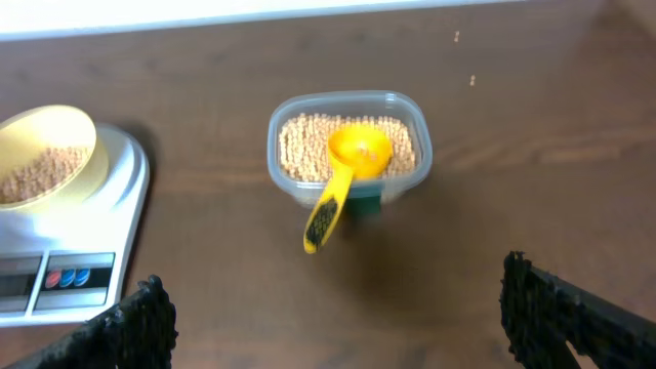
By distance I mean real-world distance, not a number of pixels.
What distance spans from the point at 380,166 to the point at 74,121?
0.329 m

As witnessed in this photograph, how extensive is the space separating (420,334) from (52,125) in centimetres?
43.5

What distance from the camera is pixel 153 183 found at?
1.297 ft

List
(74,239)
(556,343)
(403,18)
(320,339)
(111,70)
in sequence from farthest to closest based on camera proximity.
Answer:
(403,18)
(111,70)
(74,239)
(320,339)
(556,343)

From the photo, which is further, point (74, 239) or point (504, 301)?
point (74, 239)

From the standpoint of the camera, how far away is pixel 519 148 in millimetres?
406

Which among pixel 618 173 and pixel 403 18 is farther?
pixel 403 18

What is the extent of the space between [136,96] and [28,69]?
20.9 cm

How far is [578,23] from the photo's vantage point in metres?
0.538

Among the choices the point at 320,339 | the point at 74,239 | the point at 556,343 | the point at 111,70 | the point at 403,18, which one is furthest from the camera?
the point at 403,18

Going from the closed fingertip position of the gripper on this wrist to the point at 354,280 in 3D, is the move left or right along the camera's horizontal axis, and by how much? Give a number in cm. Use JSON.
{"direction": "right", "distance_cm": 2.9}

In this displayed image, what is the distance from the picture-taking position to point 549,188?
14.75 inches

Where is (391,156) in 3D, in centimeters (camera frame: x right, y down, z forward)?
(6.5, -2.6, 32.6)

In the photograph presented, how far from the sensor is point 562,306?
0.071 m

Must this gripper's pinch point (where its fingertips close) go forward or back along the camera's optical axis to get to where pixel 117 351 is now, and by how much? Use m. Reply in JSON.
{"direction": "back", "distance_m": 0.019}

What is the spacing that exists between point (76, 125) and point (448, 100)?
1.480ft

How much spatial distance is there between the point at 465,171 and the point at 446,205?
0.179 ft

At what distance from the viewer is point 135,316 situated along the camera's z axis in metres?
0.081

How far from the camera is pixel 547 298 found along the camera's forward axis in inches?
2.95

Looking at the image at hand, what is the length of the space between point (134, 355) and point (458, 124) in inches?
16.86

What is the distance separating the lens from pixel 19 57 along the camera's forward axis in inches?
21.08

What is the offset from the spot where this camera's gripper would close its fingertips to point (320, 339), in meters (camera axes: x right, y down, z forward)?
(-0.004, 0.107, 0.204)

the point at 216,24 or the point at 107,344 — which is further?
the point at 216,24

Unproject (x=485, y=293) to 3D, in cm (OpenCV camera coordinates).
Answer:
(15.3, 10.6, 31.6)

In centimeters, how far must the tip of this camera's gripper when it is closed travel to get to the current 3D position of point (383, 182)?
21.6

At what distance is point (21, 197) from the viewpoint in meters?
0.325

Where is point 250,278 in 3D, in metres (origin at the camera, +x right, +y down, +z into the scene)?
(-0.074, 0.095, 0.331)
